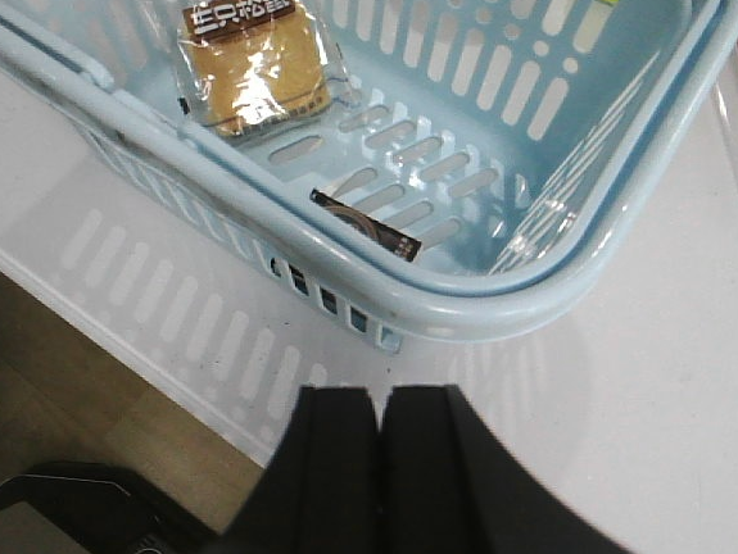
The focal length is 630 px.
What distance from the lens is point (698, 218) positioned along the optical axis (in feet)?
1.384

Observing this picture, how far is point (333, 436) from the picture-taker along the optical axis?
0.097 m

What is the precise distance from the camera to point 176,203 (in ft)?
1.205

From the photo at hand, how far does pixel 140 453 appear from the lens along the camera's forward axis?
1.106 m

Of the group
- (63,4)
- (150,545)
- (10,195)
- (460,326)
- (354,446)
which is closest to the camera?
(354,446)

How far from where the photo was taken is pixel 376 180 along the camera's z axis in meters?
0.410

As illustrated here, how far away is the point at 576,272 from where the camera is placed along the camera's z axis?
195 millimetres

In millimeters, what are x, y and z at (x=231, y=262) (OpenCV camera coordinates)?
(-85, -9, 391)

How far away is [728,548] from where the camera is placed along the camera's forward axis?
348mm

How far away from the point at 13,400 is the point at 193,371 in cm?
93.7

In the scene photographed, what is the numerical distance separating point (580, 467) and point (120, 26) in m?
0.369

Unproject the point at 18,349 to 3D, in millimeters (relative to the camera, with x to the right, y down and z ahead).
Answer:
(-636, 131, 1159)

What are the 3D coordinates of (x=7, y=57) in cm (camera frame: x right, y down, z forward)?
(-12.5, -7.6, 21.8)

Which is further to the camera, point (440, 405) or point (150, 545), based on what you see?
point (150, 545)

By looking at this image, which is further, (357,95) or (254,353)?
(357,95)

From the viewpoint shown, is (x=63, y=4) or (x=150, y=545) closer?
(x=63, y=4)

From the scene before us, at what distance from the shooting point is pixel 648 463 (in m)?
0.362

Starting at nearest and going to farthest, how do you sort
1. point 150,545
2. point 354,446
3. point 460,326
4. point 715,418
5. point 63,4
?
point 354,446, point 460,326, point 63,4, point 715,418, point 150,545

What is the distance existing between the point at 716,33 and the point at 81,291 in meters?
0.348

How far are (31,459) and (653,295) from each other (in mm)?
1064

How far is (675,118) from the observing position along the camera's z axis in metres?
0.221

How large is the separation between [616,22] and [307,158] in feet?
0.650

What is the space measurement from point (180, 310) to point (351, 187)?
0.429 ft
